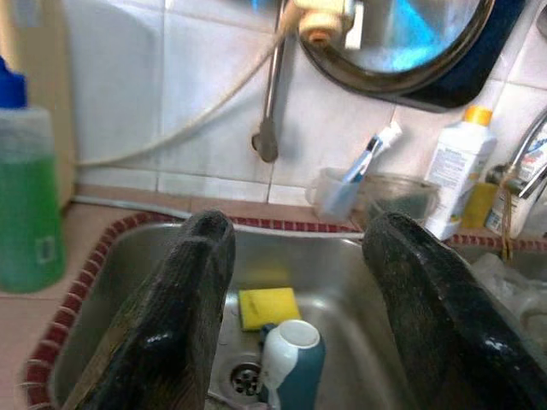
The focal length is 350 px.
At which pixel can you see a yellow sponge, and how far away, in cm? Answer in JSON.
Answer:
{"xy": [266, 307], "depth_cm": 56.7}

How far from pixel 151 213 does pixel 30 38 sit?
262mm

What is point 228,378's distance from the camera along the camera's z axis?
480 millimetres

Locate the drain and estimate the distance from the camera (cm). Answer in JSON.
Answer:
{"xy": [244, 375], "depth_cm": 48.9}

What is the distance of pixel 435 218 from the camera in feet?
1.969

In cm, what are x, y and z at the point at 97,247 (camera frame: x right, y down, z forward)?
(-21.8, 5.4, 41.9)

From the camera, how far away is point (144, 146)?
0.547 m

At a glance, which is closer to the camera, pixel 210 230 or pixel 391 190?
pixel 210 230

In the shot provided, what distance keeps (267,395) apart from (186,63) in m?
0.479

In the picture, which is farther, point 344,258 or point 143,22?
point 344,258

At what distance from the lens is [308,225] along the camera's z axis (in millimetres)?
582

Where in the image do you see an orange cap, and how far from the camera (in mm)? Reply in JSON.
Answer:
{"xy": [478, 115], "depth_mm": 551}

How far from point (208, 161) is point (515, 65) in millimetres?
567

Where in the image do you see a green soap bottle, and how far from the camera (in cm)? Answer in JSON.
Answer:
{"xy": [31, 213], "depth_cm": 30.5}

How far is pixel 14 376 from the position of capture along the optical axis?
0.852 ft

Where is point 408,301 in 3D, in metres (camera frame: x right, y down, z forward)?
(0.030, 0.022, 0.077)

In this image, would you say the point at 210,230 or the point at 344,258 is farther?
the point at 344,258

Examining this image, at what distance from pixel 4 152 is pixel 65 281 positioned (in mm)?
148

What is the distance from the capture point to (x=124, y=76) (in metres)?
0.503

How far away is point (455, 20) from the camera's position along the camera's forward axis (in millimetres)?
451

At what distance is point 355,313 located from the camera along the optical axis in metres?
0.574

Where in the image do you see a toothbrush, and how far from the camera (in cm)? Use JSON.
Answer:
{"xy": [363, 162], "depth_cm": 54.4}
